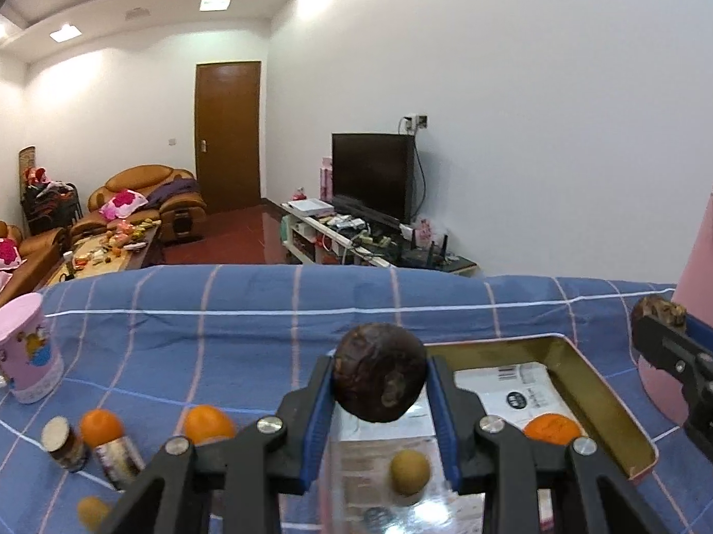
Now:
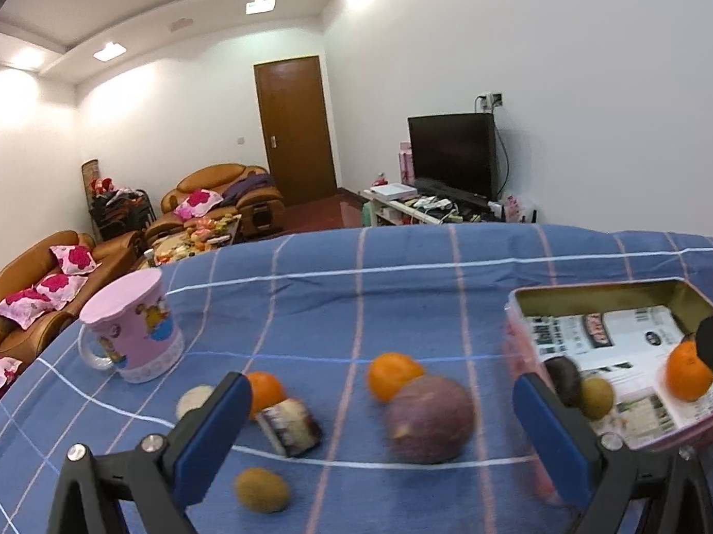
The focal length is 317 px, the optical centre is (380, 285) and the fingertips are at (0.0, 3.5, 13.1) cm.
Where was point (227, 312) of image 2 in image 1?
[96, 342]
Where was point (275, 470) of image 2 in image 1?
[106, 501]
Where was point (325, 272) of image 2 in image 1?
[175, 311]
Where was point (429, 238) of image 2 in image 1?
[273, 282]
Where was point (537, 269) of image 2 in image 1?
[383, 320]
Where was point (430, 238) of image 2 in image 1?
[275, 282]
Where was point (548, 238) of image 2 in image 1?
[401, 286]
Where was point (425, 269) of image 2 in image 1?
[263, 315]
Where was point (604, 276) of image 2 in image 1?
[465, 329]
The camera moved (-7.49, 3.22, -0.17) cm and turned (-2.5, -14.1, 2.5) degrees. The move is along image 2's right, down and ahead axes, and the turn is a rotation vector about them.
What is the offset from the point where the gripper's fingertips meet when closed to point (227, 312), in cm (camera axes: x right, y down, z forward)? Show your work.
Same point in image 1: (96, 342)
Lens distortion: too large to triangulate
Depth ≈ 30.9 cm
Right of the camera ≈ -16.4 cm
Down from the camera ≈ 2.9 cm
Offset = (right, down, depth) - fingertips = (-16.4, 2.9, 30.9) - (0.0, 3.5, 13.1) = (-16.4, -0.6, 17.8) cm
If I closed now, would that point be between the fingertips? no
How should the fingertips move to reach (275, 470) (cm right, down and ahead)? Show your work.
Same point in image 1: (106, 501)
Lens distortion: too large to triangulate
Depth ≈ 16.1 cm
Right of the camera ≈ -6.4 cm
Down from the camera ≈ 11.2 cm
Offset = (right, down, depth) - fingertips = (-6.4, 11.2, 16.1) - (0.0, 3.5, 13.1) = (-6.4, 7.7, 3.0) cm
If I closed now, would that point be between the fingertips? no
